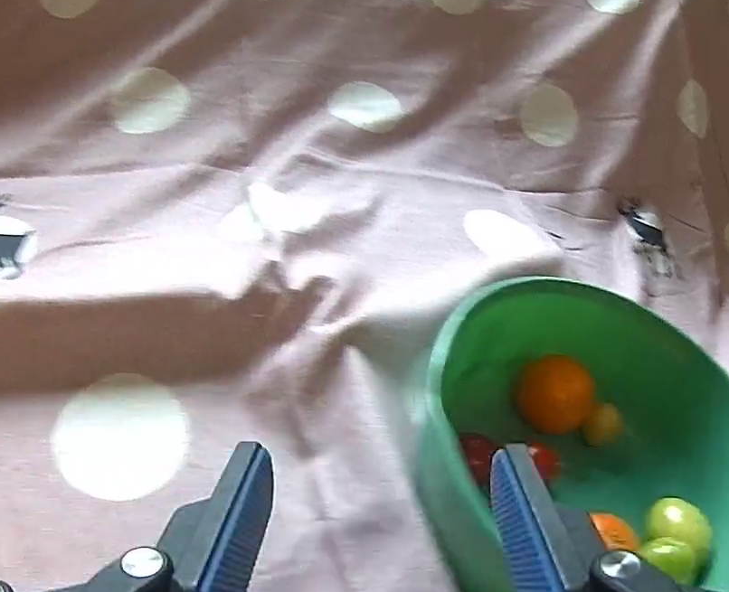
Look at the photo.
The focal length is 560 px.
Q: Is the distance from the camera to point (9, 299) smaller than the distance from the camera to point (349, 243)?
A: Yes
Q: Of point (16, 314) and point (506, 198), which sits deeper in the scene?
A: Point (506, 198)
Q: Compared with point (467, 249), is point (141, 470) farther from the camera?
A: No
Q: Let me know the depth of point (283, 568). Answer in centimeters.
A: 21.3 centimeters
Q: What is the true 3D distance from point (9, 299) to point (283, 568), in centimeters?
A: 18.8 centimeters
